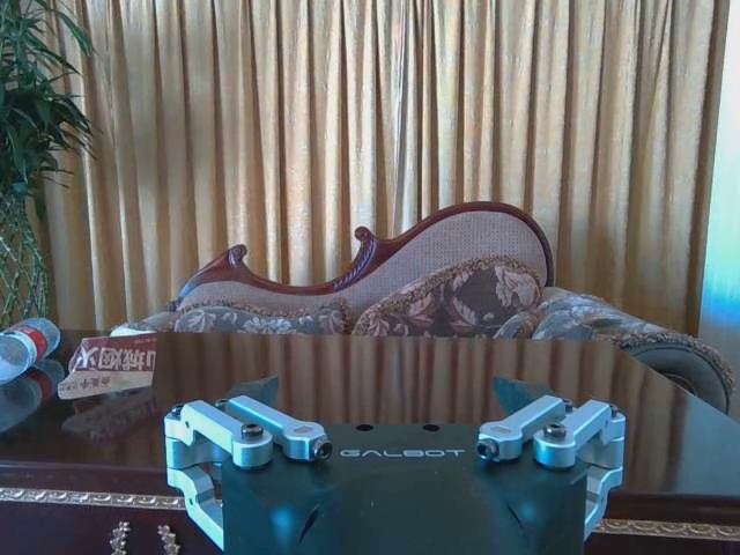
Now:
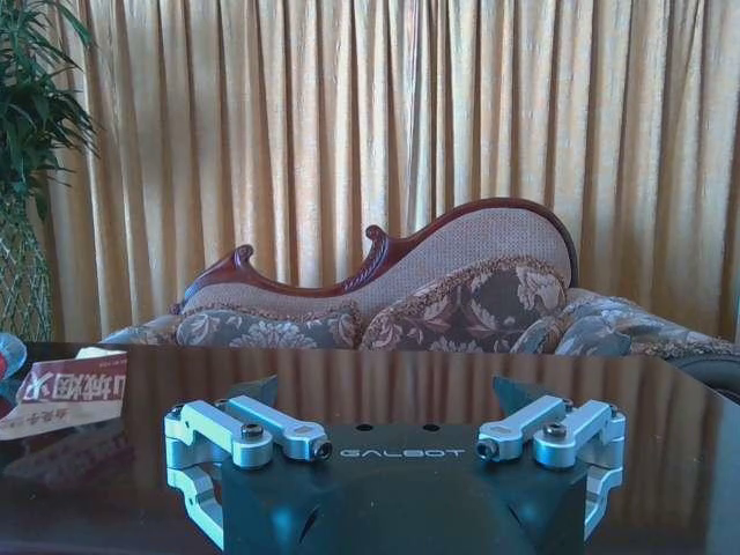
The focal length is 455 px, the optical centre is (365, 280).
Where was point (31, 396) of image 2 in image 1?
[82, 365]
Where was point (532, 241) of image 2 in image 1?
[510, 242]
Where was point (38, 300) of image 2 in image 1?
[37, 297]
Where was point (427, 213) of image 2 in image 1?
[413, 215]
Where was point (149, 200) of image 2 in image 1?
[144, 201]
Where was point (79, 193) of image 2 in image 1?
[75, 194]
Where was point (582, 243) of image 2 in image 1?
[558, 245]
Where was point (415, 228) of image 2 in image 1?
[402, 229]
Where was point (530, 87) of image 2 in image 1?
[510, 97]
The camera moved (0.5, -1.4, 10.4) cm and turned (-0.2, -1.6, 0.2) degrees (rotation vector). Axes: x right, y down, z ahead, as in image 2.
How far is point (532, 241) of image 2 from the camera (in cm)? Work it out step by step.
Same point in image 1: (510, 242)
Lens distortion: small
With the camera's turn undone = (510, 242) rotated by (0.2, 1.6, -0.2) degrees = (524, 240)
Disparity in x = 524 − 532 = -8 px, too small to triangulate
Estimated depth ≈ 173.9 cm
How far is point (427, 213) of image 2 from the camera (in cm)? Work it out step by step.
Same point in image 1: (413, 215)
Lens distortion: small
With the camera's turn undone = (413, 215) rotated by (0.2, 1.6, -0.2) degrees = (426, 213)
Disparity in x = 426 − 427 = -1 px, too small to triangulate
Estimated depth ≈ 234.8 cm
